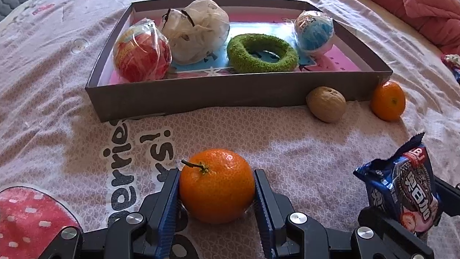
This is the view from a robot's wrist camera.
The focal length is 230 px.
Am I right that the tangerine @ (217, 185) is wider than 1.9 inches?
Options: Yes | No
No
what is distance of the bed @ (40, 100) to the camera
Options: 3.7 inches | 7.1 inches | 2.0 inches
7.1 inches
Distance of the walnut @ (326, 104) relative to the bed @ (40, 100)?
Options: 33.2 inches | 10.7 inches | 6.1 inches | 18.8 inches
10.7 inches
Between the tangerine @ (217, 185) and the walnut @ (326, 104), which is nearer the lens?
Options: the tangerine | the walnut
the tangerine
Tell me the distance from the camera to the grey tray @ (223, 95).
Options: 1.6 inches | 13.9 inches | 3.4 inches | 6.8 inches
6.8 inches
